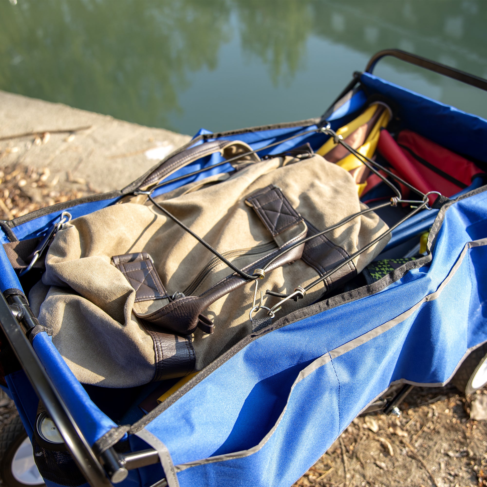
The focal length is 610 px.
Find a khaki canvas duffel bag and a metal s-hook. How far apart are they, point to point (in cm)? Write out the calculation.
Khaki canvas duffel bag: pixel (180, 283), depth ≈ 84.6 cm
Metal s-hook: pixel (260, 304), depth ≈ 78.9 cm
Offset in the image plane ≈ 11.2 cm
Depth offset = 84.6 - 78.9 = 5.7 cm
Distance = √(offset in the image plane² + depth offset²) = √(11.2² + 5.7²) = 12.6 cm
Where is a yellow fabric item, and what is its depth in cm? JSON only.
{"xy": [364, 146], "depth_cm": 108.3}
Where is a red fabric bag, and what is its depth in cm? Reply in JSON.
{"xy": [425, 164], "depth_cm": 107.6}
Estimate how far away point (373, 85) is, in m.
1.113
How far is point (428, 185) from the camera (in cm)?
104.3
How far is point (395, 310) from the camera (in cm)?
76.6
